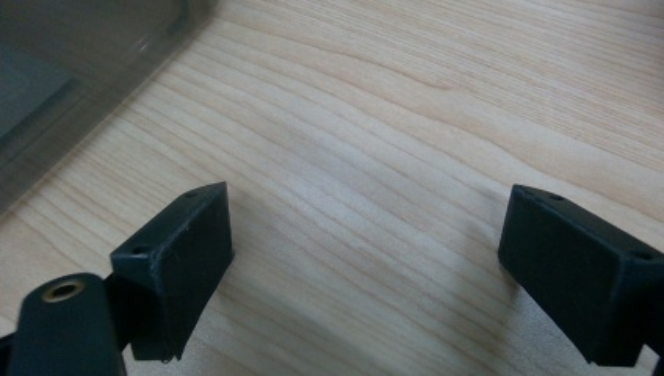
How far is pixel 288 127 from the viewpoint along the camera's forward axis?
0.402 ft

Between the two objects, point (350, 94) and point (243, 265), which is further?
point (350, 94)

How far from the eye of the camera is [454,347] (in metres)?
0.089

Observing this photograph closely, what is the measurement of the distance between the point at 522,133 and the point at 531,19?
66 mm

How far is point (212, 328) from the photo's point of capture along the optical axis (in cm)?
9.1

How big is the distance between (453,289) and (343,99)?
0.249 feet

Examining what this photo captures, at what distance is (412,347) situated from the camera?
8.9cm

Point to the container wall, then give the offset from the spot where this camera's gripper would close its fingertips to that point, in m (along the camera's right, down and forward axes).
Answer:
(69, 71), offset (-0.114, -0.053, 0.023)

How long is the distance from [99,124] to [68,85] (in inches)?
1.03

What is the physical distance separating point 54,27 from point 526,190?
0.637 feet

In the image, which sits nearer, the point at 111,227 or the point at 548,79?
the point at 111,227

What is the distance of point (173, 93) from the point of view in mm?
131

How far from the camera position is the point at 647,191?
0.110 meters

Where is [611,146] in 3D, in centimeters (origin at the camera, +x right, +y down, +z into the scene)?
(9.8, -1.4, 11.8)

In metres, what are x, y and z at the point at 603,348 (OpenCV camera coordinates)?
(0.051, 0.030, 0.063)

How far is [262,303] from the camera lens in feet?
0.310

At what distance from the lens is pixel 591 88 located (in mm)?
131
